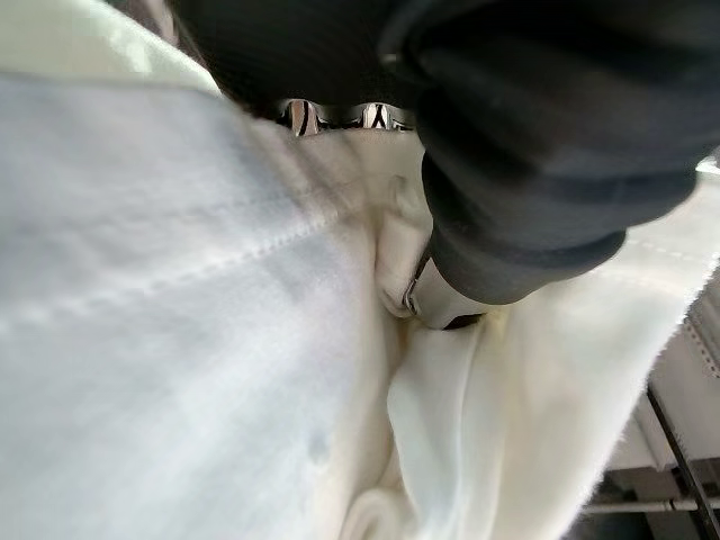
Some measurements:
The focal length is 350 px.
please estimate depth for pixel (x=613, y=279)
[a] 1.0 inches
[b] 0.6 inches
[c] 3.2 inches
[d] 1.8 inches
[c]
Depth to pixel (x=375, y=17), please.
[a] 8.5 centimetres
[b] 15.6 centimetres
[a]
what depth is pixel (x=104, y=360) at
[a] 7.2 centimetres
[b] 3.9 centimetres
[a]
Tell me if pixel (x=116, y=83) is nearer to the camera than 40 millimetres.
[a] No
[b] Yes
[a]
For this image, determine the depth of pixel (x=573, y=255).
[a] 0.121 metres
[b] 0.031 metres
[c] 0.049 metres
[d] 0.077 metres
[d]
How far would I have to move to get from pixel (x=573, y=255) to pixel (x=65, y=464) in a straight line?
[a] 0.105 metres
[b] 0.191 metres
[a]
